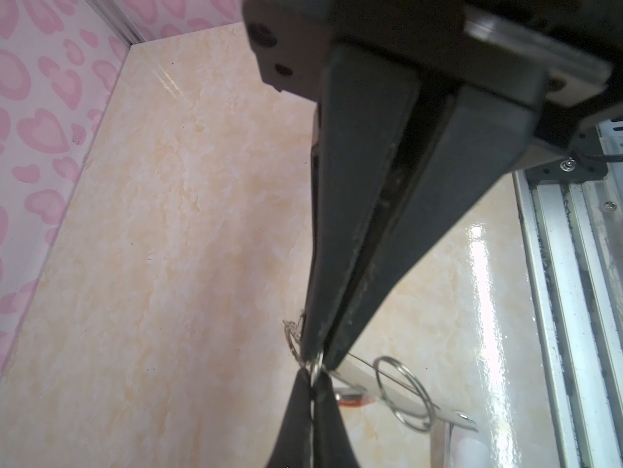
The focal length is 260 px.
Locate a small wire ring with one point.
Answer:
(317, 366)

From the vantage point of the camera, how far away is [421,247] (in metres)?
0.065

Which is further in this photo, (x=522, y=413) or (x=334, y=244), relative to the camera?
(x=522, y=413)

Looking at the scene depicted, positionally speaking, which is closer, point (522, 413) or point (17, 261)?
point (522, 413)

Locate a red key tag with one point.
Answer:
(353, 401)

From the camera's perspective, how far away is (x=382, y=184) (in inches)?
2.43

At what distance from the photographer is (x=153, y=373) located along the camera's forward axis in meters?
0.338

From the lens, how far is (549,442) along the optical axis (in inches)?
9.19

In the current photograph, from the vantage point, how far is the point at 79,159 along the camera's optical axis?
1.716 feet

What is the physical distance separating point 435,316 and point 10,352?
0.633 m

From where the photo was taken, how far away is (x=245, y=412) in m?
0.298

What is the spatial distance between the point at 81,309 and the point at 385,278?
0.505 m

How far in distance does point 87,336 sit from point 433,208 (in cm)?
50.0

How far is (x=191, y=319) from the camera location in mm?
350

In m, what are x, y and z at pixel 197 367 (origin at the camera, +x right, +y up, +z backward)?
(-0.144, -0.157, -0.328)

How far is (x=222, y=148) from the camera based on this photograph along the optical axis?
43.1 centimetres

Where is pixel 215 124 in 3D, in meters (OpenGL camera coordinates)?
(-0.166, 0.177, -0.452)

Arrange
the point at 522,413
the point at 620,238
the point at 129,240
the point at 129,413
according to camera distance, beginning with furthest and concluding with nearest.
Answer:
the point at 129,240 → the point at 129,413 → the point at 620,238 → the point at 522,413

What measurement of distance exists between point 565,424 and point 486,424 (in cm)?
6.4
